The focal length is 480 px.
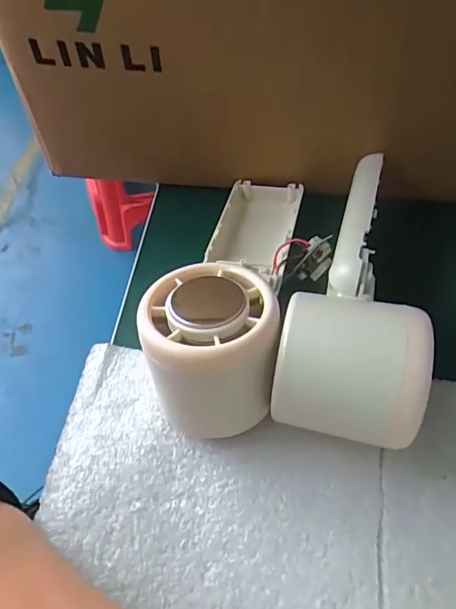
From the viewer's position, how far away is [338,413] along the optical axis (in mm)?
188

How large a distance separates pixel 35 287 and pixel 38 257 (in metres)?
0.097

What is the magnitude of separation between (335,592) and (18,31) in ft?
0.936

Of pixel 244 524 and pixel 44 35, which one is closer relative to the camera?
pixel 244 524

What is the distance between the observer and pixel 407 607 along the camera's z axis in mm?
174

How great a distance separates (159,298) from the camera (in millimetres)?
195

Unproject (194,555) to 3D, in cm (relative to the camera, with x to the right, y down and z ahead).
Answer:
(-1.3, 9.7, 18.8)

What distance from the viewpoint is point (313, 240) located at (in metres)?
0.242

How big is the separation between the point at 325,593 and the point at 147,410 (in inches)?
4.07

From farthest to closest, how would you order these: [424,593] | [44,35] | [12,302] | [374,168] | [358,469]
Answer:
[12,302]
[374,168]
[44,35]
[358,469]
[424,593]

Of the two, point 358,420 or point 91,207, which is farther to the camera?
point 91,207

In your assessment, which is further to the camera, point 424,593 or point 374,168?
point 374,168

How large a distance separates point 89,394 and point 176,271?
0.251 feet

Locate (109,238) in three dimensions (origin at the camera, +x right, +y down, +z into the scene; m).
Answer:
(-0.305, -0.169, 1.244)

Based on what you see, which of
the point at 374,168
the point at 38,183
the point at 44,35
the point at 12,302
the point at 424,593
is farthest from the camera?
the point at 38,183

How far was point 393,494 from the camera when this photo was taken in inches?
7.75

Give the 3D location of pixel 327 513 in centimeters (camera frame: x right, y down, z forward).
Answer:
(4.0, 8.3, 19.2)

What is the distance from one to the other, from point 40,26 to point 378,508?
0.264 meters

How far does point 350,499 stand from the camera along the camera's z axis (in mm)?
196

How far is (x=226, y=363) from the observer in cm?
17.2

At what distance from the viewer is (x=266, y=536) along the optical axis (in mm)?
189

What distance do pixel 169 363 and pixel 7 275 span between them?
45.06 inches

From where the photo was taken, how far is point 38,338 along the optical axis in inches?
44.28
